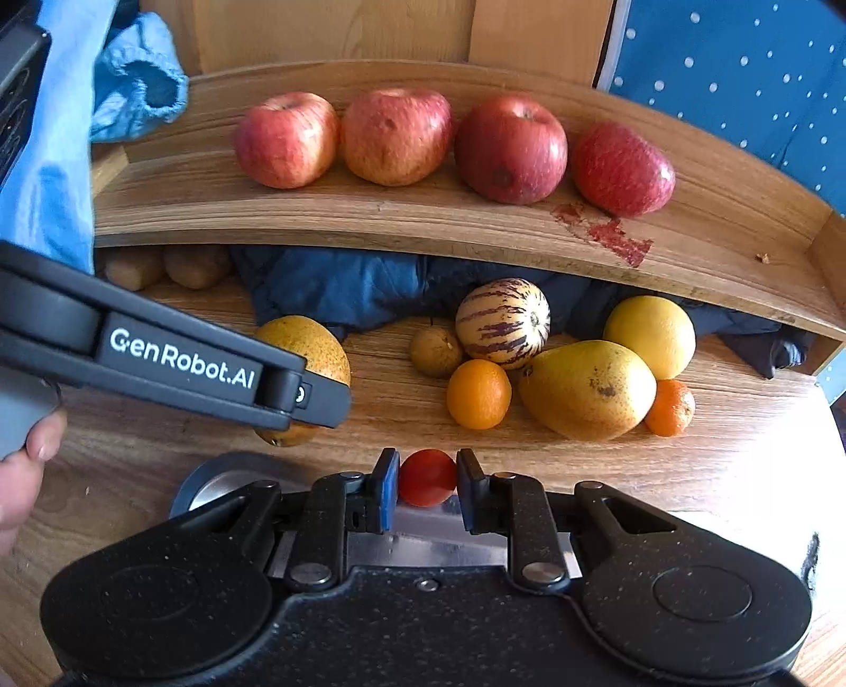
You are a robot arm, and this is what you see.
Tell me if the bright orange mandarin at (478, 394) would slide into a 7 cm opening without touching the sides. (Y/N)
Y
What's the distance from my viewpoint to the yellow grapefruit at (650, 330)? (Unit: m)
Depth: 0.201 m.
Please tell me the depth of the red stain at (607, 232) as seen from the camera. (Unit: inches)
Roughly 8.4 in.
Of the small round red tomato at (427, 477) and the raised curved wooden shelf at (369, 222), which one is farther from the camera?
I think the raised curved wooden shelf.
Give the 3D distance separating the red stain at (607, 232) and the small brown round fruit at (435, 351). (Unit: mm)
approx 128 mm
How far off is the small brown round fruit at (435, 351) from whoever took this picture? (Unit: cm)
Around 21.1 cm.
